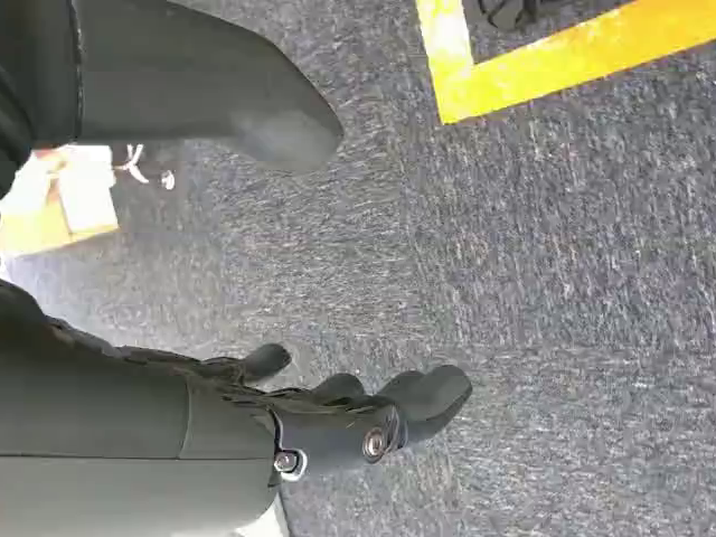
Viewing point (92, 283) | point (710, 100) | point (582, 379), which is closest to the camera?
point (710, 100)

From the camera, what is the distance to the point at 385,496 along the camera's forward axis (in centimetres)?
88.2

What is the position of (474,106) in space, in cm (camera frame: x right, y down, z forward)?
(14.4, -20.0, 60.6)

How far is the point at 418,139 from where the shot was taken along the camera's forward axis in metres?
0.667

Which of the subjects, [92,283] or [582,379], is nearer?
[582,379]

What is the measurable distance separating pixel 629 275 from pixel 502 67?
277mm

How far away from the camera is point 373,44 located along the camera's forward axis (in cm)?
67.7

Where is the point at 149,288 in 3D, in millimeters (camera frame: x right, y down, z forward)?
(-556, 52, 1262)

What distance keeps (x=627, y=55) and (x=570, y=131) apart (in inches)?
3.44

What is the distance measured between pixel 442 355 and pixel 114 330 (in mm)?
1141

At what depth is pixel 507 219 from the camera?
0.615 metres

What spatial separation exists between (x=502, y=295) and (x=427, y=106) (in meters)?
0.269

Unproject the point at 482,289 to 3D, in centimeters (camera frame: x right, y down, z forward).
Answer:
(16.7, 2.8, 66.2)

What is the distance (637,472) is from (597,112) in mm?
424

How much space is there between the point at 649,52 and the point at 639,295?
25.0 centimetres

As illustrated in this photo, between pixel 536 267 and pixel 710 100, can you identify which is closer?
pixel 710 100

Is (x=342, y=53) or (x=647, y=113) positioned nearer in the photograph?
(x=647, y=113)

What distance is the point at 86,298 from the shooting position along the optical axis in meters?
1.516

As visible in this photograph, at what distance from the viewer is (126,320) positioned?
1390 mm

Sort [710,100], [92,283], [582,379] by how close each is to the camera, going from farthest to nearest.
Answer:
[92,283], [582,379], [710,100]

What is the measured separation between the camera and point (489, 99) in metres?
0.591

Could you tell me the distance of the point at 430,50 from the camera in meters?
0.624

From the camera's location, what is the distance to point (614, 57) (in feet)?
1.646
